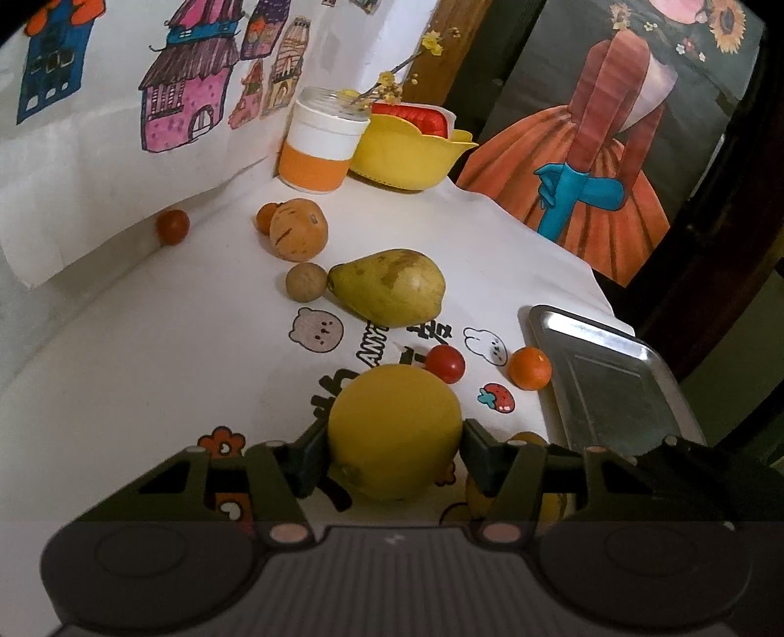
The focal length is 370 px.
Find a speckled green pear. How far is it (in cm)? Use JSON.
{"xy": [390, 288], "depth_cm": 21.6}
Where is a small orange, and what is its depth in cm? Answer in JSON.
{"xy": [529, 367], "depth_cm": 24.5}
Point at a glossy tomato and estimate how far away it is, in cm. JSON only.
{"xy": [444, 363], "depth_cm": 21.7}
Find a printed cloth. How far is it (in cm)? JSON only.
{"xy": [147, 367], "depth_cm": 15.2}
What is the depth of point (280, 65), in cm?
23.5
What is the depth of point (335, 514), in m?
0.143
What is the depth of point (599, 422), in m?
0.257
